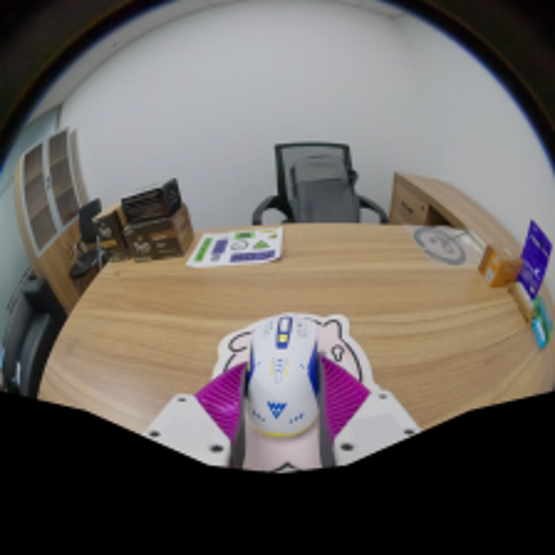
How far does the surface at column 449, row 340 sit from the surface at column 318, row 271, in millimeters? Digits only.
263

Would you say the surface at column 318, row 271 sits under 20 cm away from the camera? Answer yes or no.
No

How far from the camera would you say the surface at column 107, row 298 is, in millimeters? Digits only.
375

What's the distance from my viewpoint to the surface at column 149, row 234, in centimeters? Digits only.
42.8

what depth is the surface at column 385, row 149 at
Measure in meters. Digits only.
1.216

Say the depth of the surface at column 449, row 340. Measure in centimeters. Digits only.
23.5

